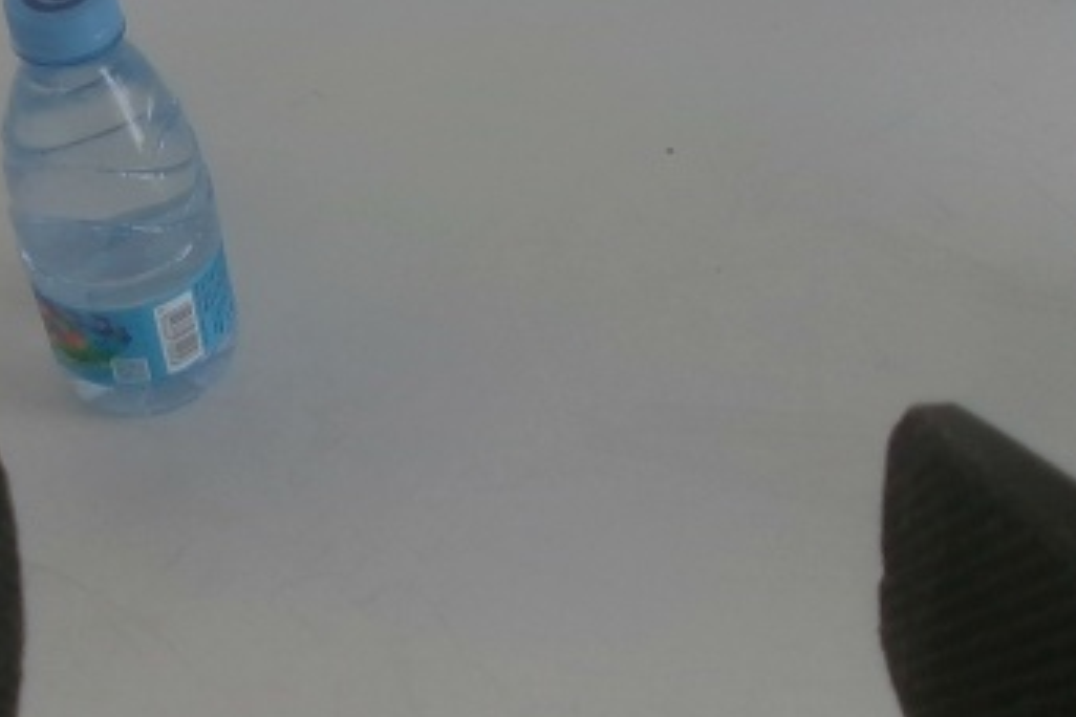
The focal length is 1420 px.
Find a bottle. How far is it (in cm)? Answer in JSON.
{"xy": [108, 174], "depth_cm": 42.1}
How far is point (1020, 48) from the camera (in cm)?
61.8
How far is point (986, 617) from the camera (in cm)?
10.1
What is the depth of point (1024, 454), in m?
0.105
